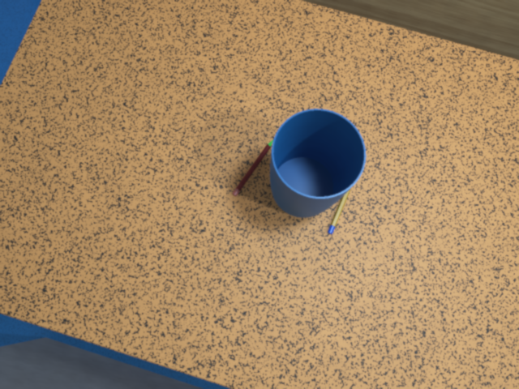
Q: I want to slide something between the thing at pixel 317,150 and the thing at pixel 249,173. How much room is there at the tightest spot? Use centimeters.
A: About 3 centimetres
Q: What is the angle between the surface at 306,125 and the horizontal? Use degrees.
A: About 89 degrees
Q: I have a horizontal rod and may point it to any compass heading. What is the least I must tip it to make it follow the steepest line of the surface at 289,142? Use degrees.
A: About 88 degrees
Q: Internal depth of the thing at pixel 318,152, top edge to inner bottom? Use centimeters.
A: About 19 centimetres
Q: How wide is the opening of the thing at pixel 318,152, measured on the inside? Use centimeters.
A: About 12 centimetres
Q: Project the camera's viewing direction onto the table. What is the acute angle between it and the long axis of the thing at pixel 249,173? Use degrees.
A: About 30 degrees
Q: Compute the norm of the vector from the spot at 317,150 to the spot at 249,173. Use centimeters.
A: About 12 centimetres
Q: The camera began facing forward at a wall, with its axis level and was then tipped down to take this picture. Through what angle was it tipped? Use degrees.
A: About 77 degrees
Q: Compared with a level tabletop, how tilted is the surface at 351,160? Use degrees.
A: About 89 degrees
